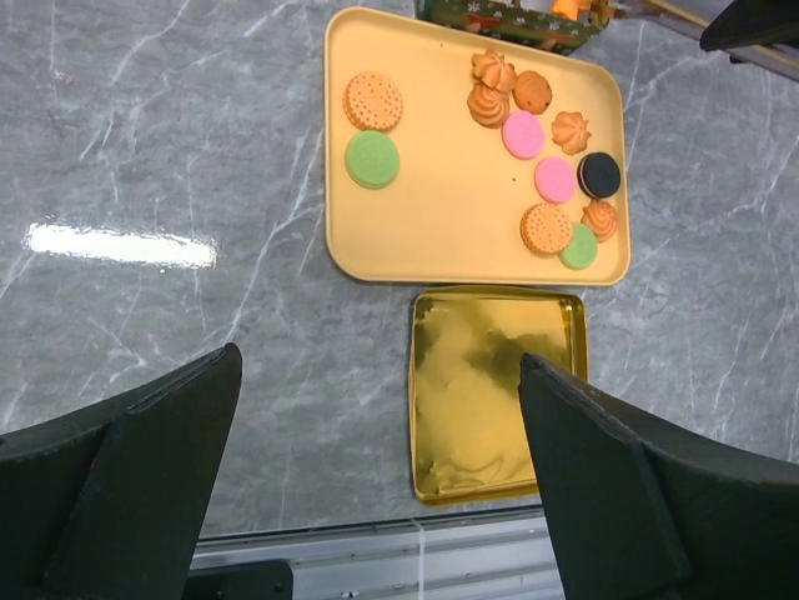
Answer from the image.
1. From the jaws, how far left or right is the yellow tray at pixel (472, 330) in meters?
right 0.068
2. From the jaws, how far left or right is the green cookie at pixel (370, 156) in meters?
left 0.019
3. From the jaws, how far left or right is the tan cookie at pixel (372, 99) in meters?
left 0.018
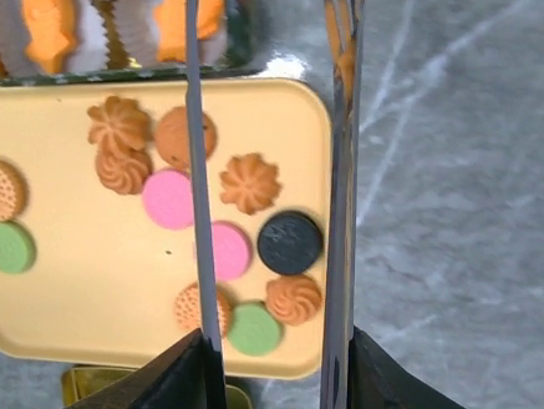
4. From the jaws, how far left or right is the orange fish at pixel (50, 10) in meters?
left 0.153
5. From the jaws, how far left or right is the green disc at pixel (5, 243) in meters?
left 0.230
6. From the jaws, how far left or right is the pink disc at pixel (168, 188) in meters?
left 0.088
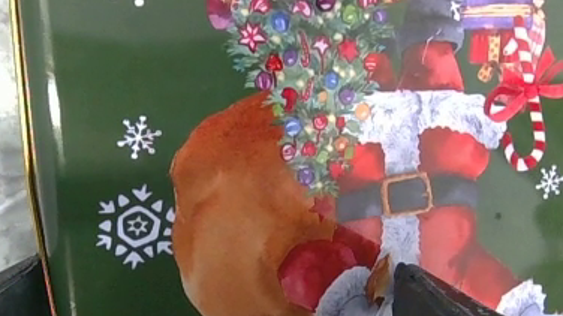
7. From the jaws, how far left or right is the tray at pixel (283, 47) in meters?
right 0.014
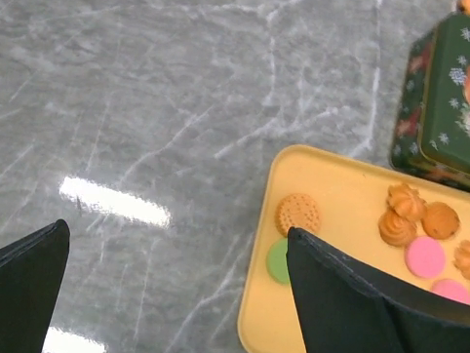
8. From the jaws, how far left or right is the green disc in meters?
right 0.089
